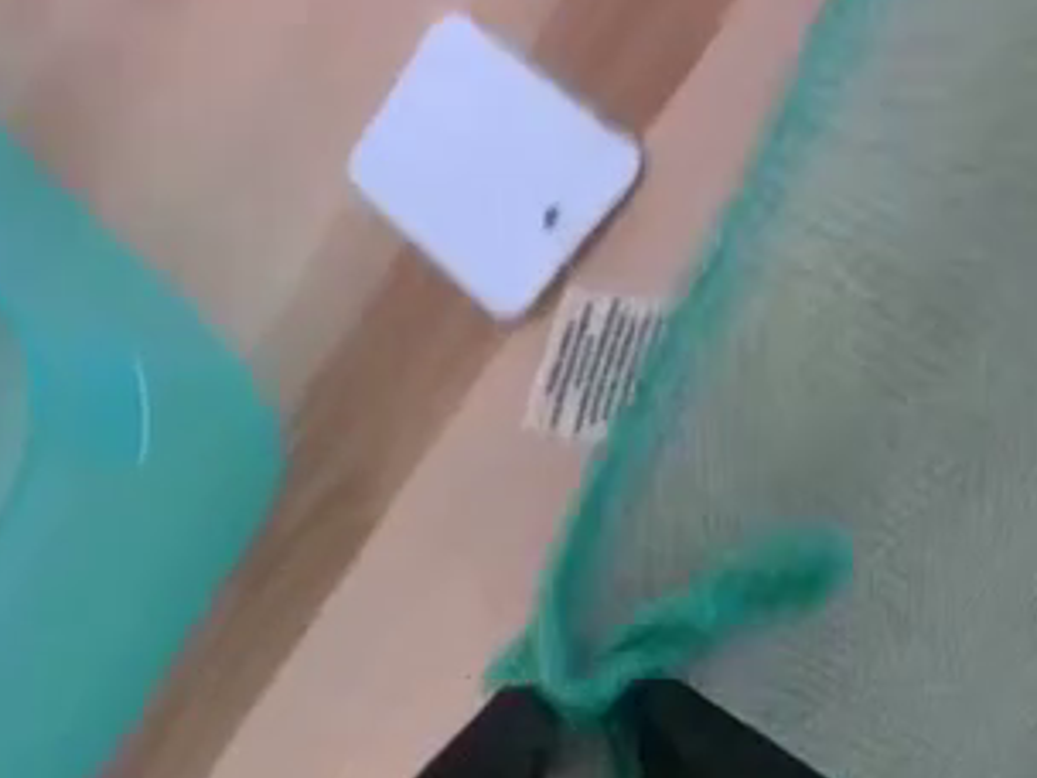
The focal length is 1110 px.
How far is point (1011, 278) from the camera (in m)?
0.15
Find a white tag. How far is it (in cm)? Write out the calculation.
Position in the image: (496, 172)
Edges: (423, 255), (550, 81)
Apparent span = √((550 - 423)² + (255 - 81)²) = 215 px
Actual span ≈ 3.6 cm
Depth = focal length · actual span / apparent span = 1110 · 3.6 / 215 = 18.6 cm
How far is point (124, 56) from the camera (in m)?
0.23
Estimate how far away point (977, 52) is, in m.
0.15
